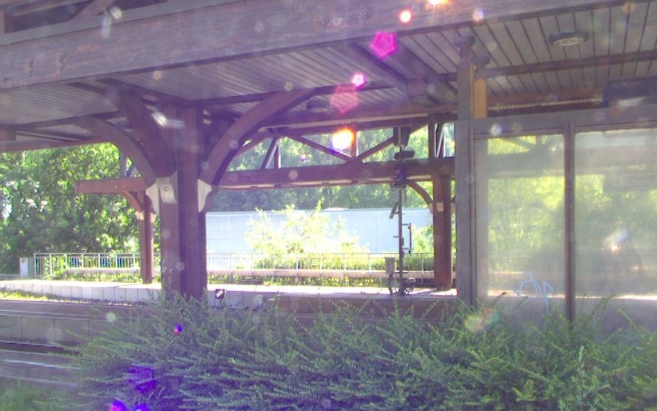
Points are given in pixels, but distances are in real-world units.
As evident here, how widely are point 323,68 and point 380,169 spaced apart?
13.5m

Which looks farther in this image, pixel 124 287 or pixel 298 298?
pixel 124 287

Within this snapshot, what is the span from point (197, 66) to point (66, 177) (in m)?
28.8

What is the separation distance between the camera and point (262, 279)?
23159 mm

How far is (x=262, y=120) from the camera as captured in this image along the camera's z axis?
6.81 meters

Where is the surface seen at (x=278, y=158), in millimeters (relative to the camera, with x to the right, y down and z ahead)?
(-1601, -1392, 21558)

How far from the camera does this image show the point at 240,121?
688 centimetres

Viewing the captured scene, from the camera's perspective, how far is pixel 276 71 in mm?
5633

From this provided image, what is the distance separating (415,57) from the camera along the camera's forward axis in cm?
533

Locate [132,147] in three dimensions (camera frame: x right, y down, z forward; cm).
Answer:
(-211, -60, 729)

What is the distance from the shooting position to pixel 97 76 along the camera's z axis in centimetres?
519

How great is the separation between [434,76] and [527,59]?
707 millimetres

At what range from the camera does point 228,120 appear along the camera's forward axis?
802cm

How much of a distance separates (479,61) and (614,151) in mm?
1379

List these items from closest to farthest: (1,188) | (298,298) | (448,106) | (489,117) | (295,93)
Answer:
(489,117) → (295,93) → (448,106) → (298,298) → (1,188)

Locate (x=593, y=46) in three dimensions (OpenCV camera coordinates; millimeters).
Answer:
(1841, -1073, 5250)

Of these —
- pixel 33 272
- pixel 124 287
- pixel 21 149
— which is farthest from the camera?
pixel 33 272

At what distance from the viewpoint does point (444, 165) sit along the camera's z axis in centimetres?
1851

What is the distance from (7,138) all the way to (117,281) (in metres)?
17.3

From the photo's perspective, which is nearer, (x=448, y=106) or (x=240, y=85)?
(x=240, y=85)

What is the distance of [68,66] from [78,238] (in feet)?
83.0

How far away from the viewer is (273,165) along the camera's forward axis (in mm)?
21416

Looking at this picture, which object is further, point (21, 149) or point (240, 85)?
point (21, 149)
